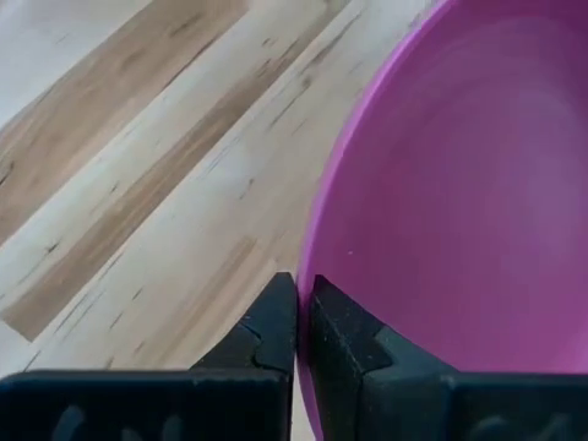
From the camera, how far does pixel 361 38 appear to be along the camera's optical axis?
0.953 feet

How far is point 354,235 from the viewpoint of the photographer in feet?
0.389

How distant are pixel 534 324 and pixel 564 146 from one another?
0.219 feet

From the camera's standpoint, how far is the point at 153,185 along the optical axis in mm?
220

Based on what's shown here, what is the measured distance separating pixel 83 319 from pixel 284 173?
0.462 feet

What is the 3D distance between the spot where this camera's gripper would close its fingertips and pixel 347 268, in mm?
17

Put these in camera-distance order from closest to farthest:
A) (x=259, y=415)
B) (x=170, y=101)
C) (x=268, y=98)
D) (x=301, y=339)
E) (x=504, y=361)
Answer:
(x=259, y=415) → (x=301, y=339) → (x=504, y=361) → (x=170, y=101) → (x=268, y=98)

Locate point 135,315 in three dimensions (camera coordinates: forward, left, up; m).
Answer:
(0.205, 0.085, -0.051)

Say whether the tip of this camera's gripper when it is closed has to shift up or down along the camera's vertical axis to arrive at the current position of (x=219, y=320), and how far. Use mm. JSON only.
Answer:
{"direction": "down", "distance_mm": 36}

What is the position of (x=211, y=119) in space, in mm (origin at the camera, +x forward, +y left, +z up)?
(239, 51, 62)

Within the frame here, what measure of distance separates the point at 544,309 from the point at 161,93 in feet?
0.720

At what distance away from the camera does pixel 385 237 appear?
0.410 ft

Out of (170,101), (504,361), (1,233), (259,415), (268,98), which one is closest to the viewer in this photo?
(259,415)

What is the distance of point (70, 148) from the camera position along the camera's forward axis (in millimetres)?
208

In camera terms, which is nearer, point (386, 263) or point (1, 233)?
point (386, 263)

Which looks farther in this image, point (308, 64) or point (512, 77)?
point (308, 64)

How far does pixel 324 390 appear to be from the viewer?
81mm

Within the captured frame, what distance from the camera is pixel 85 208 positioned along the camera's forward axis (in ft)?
0.674

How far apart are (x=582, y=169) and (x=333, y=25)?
0.197 metres

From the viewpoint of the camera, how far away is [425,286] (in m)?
0.136

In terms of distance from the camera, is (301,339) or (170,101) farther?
(170,101)

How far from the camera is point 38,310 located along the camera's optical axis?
189 millimetres

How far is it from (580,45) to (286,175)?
0.506 feet

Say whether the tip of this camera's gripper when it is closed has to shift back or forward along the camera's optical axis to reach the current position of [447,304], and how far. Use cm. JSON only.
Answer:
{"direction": "forward", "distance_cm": 3.1}

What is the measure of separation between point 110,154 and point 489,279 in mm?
194

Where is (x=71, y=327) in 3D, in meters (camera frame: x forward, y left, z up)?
(0.193, 0.113, -0.055)

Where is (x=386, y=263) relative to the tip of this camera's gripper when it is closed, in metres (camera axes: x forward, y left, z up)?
(0.018, -0.026, 0.006)
